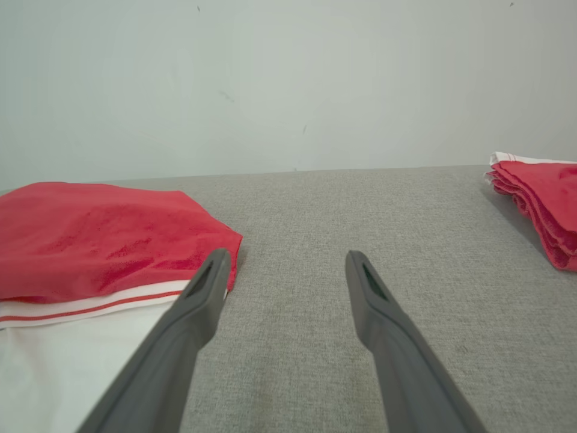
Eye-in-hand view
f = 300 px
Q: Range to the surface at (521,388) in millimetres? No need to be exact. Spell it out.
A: One hundred fifty millimetres.
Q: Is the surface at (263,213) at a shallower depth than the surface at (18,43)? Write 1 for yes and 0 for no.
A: 1
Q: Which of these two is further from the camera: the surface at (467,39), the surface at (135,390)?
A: The surface at (467,39).
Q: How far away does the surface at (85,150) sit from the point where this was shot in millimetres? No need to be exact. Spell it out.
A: Seven hundred fifty-nine millimetres.
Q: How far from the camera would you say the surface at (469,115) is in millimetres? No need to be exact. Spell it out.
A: Six hundred millimetres.
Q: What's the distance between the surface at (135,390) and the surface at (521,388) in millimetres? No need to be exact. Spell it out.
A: One hundred eighty-six millimetres.
